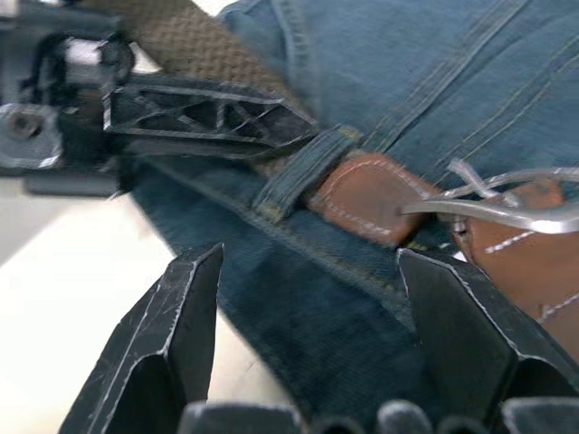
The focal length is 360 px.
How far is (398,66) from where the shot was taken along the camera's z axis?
164mm

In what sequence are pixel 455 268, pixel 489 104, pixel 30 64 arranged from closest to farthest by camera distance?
1. pixel 455 268
2. pixel 30 64
3. pixel 489 104

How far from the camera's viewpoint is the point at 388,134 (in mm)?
143

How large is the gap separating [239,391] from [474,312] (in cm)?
7.7

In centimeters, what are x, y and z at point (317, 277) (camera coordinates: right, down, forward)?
(0.9, 2.1, 12.1)

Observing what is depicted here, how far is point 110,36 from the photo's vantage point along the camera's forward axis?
11.5cm

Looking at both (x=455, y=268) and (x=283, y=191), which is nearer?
(x=455, y=268)

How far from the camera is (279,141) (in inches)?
5.40

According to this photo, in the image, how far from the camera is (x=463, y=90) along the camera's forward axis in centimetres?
14.6

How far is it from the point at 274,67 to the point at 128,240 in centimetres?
10.9

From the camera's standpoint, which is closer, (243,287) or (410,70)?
(243,287)

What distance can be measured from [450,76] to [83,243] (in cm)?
18.1

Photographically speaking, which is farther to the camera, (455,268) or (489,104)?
(489,104)

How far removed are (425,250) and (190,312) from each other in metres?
0.080

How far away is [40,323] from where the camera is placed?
0.145 m

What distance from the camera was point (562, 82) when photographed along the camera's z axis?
0.443ft

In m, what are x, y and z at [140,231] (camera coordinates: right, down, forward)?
(-0.068, 0.007, 0.159)

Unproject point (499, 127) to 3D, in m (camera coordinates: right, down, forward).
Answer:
(0.077, -0.033, 0.130)

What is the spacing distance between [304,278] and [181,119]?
69 mm

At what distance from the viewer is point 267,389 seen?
0.363ft

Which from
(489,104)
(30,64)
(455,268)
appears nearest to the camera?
(455,268)

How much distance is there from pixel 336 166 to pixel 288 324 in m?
0.061

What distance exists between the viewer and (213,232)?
0.141 m
